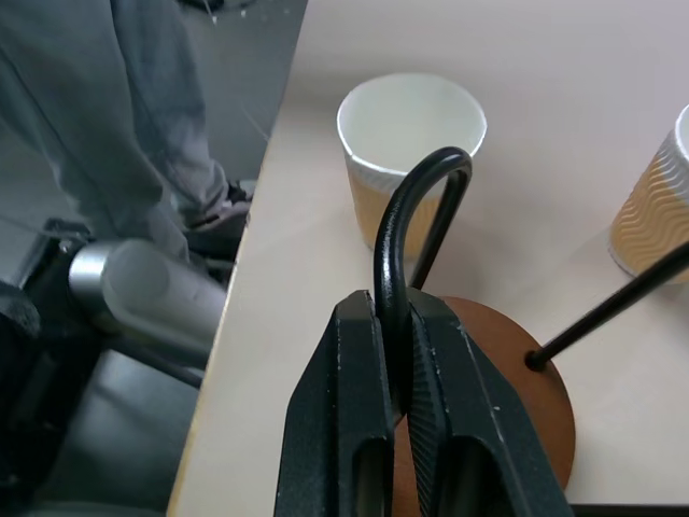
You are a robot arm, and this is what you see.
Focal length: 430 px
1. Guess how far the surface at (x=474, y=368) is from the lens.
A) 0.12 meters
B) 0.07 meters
B) 0.07 meters
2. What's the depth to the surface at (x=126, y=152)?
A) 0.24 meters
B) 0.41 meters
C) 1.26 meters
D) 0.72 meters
D) 0.72 meters
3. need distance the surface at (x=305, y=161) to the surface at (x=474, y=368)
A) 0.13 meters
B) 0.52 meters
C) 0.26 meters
C) 0.26 meters
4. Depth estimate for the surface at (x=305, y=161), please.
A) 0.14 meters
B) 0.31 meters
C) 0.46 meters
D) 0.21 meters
B) 0.31 meters
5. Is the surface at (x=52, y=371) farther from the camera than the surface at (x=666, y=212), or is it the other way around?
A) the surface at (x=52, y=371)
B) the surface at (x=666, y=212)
A) the surface at (x=52, y=371)
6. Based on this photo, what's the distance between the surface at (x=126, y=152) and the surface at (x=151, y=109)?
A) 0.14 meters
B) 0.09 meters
A) 0.14 meters
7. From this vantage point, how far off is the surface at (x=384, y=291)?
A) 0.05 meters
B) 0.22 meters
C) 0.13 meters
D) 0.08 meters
D) 0.08 meters
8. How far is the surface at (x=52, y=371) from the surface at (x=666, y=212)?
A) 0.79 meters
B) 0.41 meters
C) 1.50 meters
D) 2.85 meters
B) 0.41 meters
